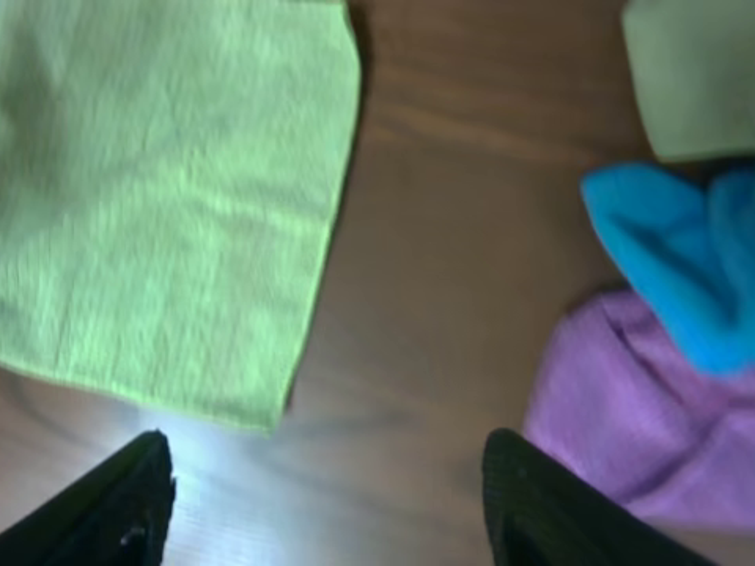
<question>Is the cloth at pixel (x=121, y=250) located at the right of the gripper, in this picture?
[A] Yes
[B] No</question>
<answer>B</answer>
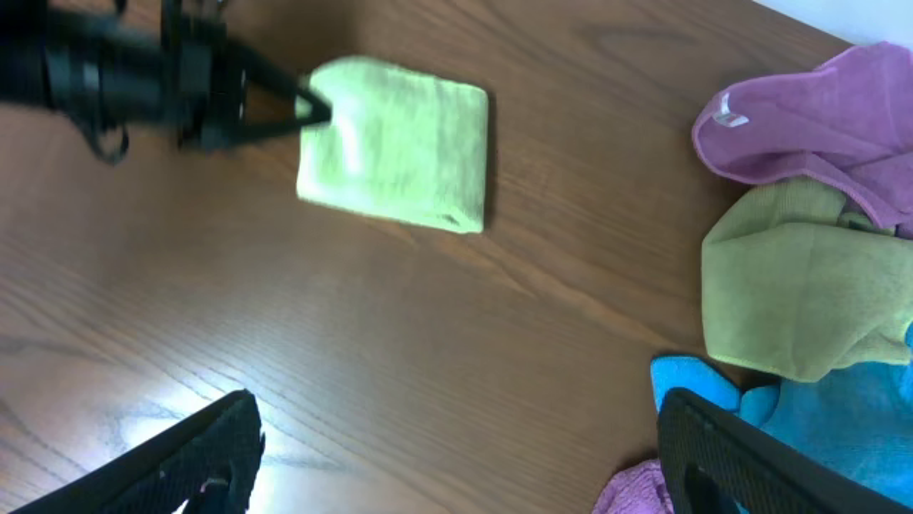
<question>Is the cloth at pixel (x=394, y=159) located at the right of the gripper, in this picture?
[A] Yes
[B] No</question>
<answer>B</answer>
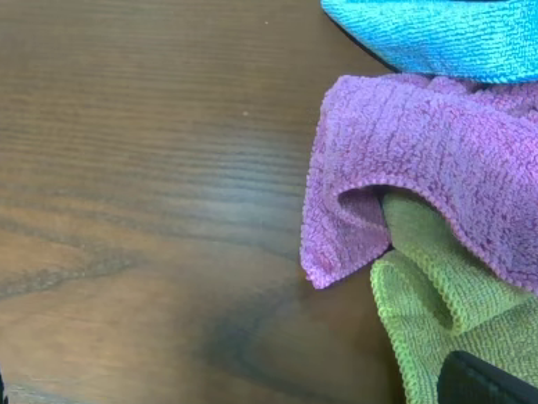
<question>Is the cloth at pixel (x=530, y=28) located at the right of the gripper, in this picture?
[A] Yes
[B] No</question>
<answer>A</answer>
